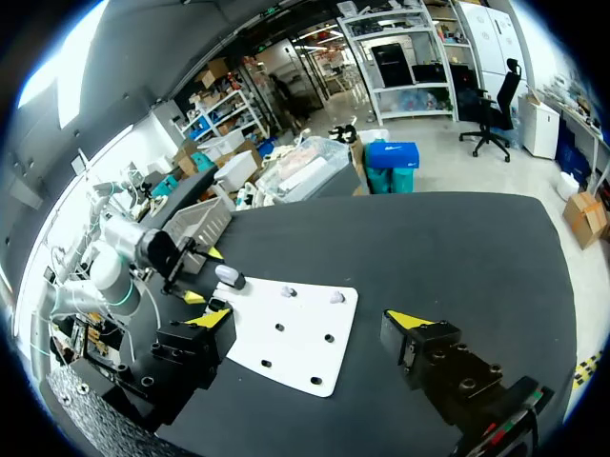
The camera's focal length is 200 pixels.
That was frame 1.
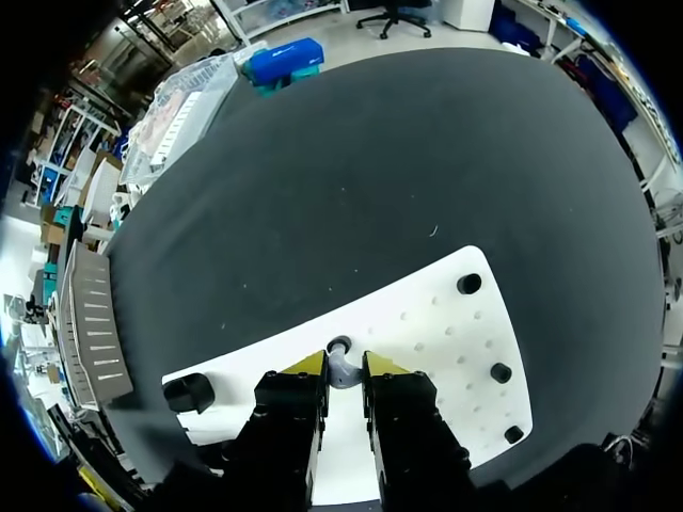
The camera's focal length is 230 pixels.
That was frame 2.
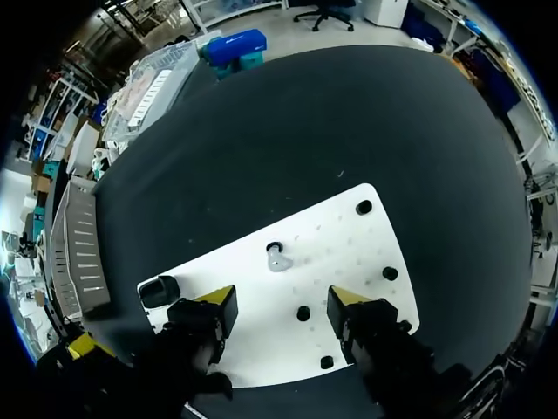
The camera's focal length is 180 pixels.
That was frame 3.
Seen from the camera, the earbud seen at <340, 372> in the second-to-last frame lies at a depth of 0.09 meters.
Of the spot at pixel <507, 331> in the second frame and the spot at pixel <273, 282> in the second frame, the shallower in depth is the spot at pixel <507, 331> in the second frame.
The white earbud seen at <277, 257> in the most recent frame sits 0.12 meters from the camera.
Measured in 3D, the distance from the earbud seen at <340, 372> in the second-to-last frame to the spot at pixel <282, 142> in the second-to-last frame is 0.17 meters.
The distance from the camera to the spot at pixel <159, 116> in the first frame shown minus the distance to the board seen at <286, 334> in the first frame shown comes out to 2.89 meters.
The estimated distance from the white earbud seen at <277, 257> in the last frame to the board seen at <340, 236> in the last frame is 0.06 meters.
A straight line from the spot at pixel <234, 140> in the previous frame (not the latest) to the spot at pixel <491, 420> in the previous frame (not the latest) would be 0.31 meters long.
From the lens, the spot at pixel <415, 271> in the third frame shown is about 0.14 meters away.
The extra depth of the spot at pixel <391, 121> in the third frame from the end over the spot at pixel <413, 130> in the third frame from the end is 0.39 meters.
